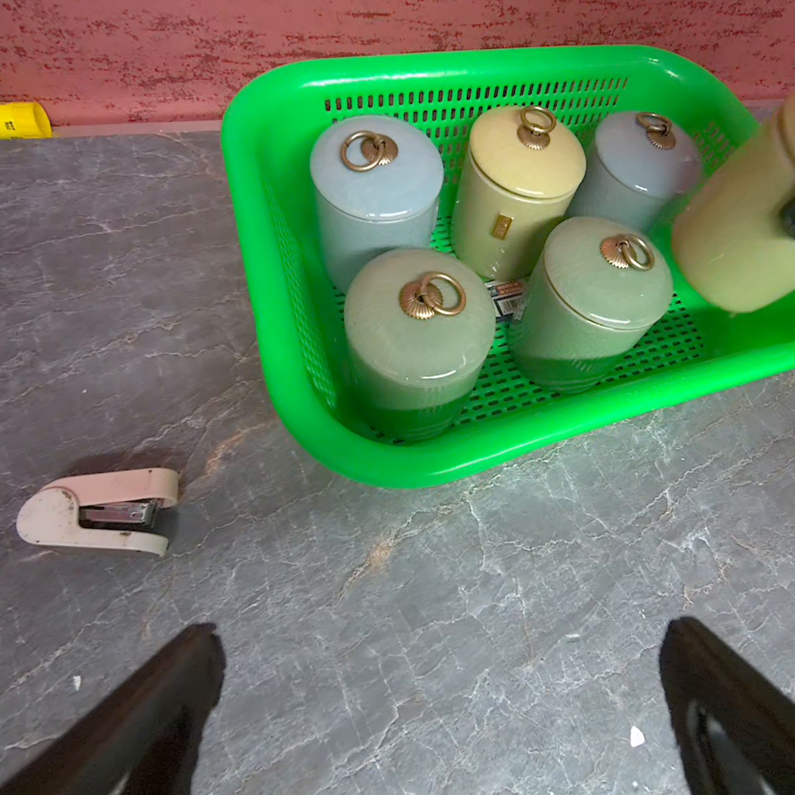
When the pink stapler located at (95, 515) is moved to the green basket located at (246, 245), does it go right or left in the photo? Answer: Right.
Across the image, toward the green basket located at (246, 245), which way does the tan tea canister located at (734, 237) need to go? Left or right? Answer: Left.
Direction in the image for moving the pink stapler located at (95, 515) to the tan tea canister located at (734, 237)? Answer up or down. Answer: Up.
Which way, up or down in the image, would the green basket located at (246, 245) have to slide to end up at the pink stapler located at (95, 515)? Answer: Down.
